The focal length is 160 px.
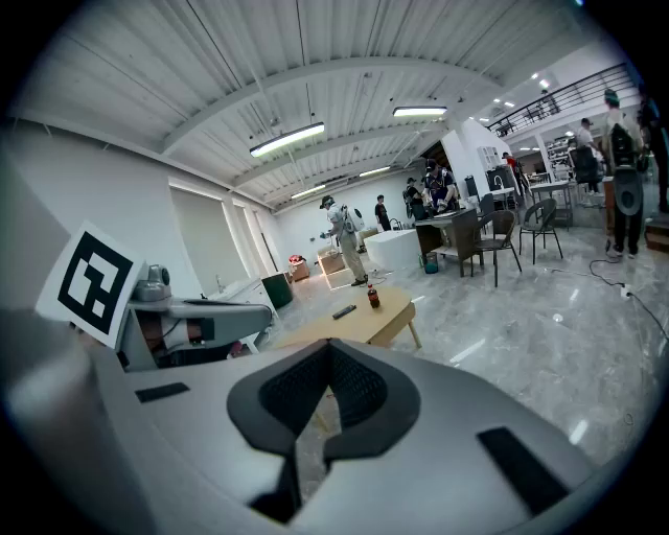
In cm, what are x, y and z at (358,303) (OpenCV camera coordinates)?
(19.6, 29.9, 113.9)

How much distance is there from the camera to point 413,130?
112.00 inches

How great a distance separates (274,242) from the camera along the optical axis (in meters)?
4.859

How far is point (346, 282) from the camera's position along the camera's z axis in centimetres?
307.9

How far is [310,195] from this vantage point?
16.545ft

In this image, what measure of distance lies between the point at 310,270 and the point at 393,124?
4.880 meters

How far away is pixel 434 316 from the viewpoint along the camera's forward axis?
4.194 ft

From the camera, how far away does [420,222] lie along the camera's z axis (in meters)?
2.098

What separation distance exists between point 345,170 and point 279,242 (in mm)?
3179

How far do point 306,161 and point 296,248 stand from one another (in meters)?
2.732

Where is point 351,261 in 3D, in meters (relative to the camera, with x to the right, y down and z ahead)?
(0.339, -0.024, 2.623)

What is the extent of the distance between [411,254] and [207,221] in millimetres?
3703

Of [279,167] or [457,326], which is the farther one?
[279,167]

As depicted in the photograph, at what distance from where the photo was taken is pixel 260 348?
1740 millimetres

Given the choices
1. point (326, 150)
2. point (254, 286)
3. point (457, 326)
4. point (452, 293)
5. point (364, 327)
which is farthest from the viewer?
point (326, 150)

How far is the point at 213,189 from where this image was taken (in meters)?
2.509

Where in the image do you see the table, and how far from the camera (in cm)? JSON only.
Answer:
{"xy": [389, 321], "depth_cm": 81.0}

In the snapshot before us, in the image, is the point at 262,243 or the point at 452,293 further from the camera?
the point at 262,243
